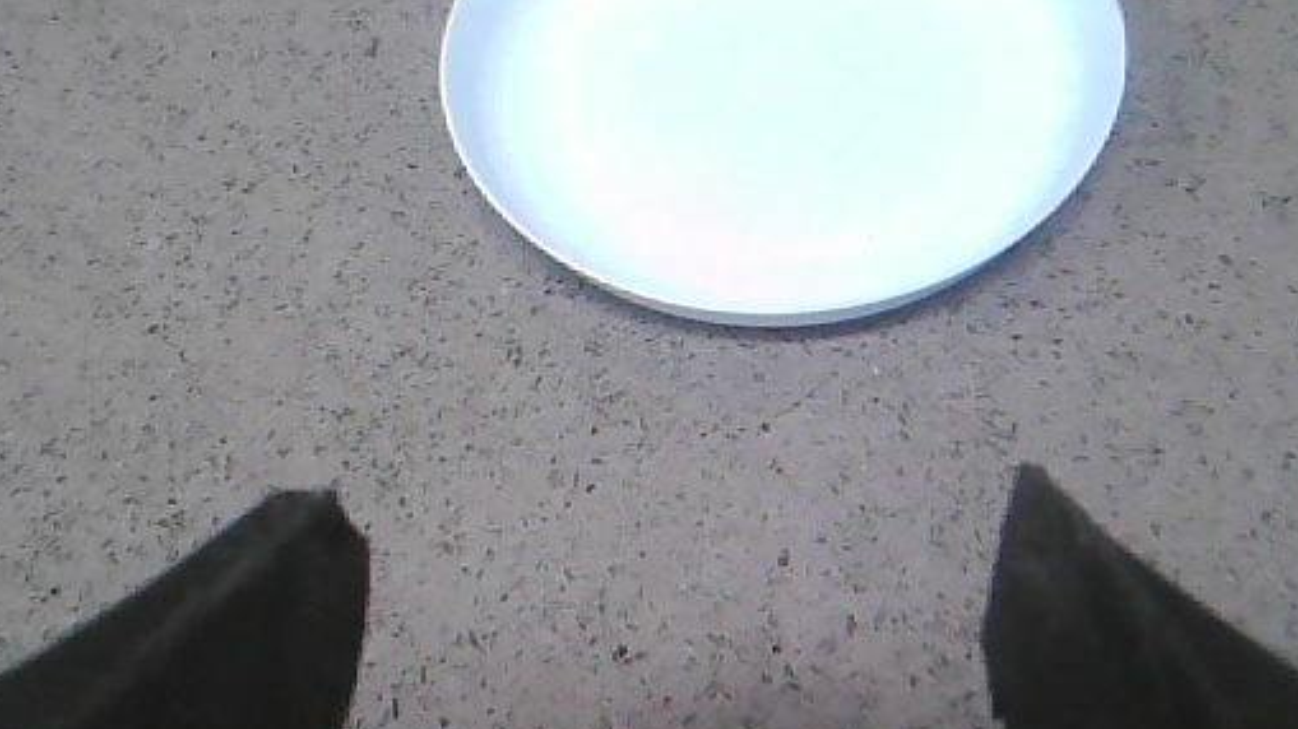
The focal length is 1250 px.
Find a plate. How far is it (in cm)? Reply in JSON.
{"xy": [773, 70], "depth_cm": 36.3}
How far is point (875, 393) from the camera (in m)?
0.300
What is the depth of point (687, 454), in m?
0.295
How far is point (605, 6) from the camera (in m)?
0.381
